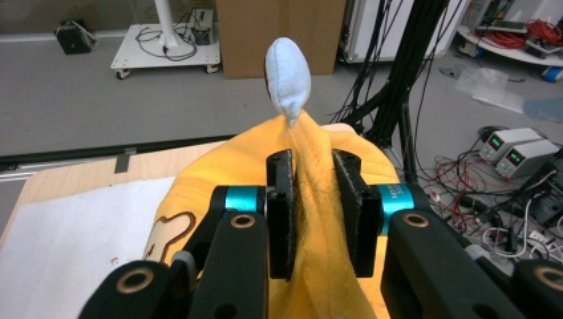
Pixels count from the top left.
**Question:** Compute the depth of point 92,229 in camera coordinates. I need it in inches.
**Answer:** About 15.9 inches

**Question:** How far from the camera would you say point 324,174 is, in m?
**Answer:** About 0.095 meters

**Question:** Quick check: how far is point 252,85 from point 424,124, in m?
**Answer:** About 1.064 meters

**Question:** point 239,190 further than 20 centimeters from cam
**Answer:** No

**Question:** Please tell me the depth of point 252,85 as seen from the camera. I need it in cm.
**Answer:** About 186.6 centimeters

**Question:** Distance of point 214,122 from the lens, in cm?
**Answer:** About 160.1 centimeters

